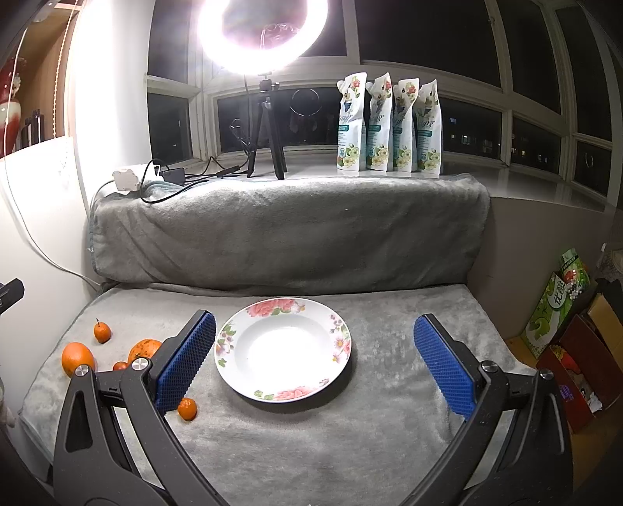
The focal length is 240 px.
<question>At what distance from the camera does the plate at pixel (282, 348) appear (inches)? Format: JSON</question>
<answer>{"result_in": 12.3}</answer>
<question>Give me the range from the camera to pixel (410, 283). Report lengths in inches. Format: JSON</question>
<answer>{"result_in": 16.0}</answer>
<question>Could you figure out which of pixel (442, 254) and pixel (226, 376) is farther away? Format: JSON</question>
<answer>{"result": "pixel (442, 254)"}</answer>
<question>Camera distance of pixel (289, 370) (inches)? Format: JSON</question>
<answer>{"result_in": 10.9}</answer>
